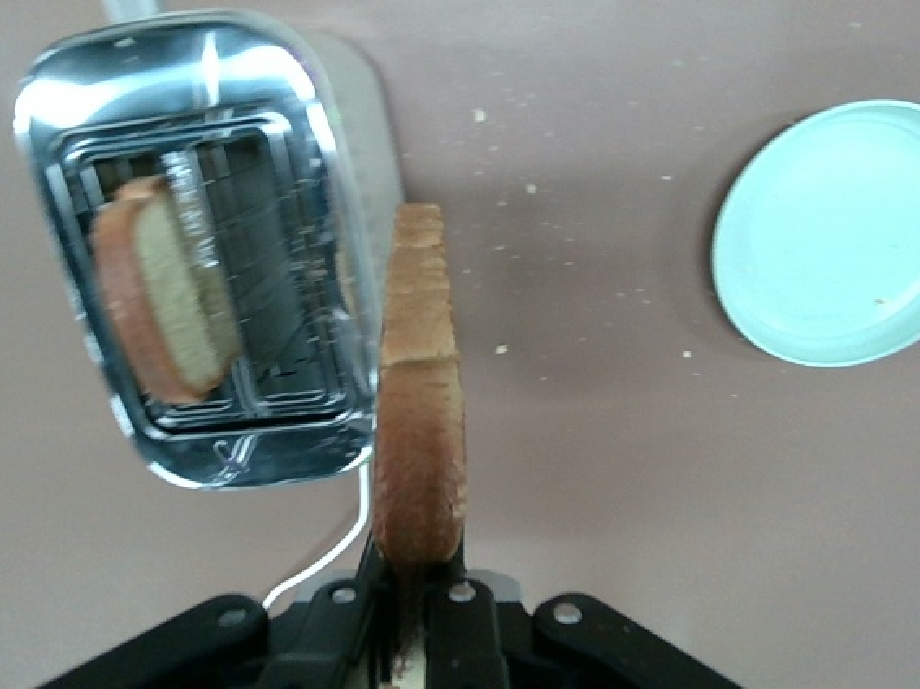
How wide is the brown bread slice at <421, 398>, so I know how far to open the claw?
1.9 centimeters
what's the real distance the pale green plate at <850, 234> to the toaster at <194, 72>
45.7 centimeters
